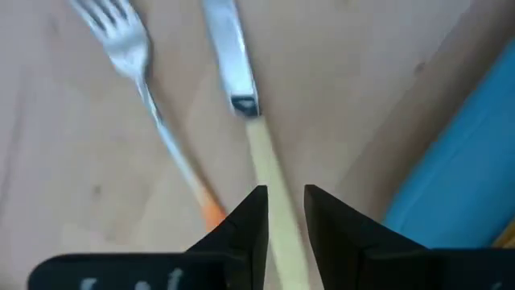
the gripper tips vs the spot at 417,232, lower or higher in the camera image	higher
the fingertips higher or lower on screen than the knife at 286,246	higher
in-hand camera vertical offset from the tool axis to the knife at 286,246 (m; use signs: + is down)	+0.064
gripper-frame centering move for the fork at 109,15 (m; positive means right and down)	[-0.089, -0.074]
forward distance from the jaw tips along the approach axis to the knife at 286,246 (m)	0.042
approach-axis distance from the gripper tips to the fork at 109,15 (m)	0.054
